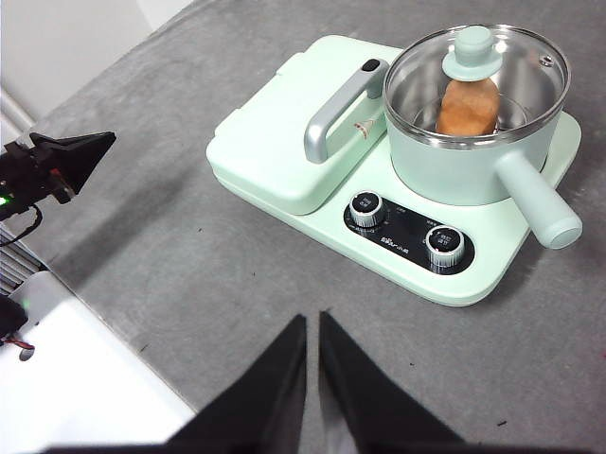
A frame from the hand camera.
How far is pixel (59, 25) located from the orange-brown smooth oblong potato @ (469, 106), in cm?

Just about 137.9cm.

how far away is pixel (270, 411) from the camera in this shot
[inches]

It's about 2.9in away.

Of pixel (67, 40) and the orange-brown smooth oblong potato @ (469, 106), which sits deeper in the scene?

Pixel (67, 40) is the farther one.

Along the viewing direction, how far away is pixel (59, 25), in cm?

Its depth is about 129.3cm.

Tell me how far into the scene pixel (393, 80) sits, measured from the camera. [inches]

The camera is 16.3in from pixel (393, 80).

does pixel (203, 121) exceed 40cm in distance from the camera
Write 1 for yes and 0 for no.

1

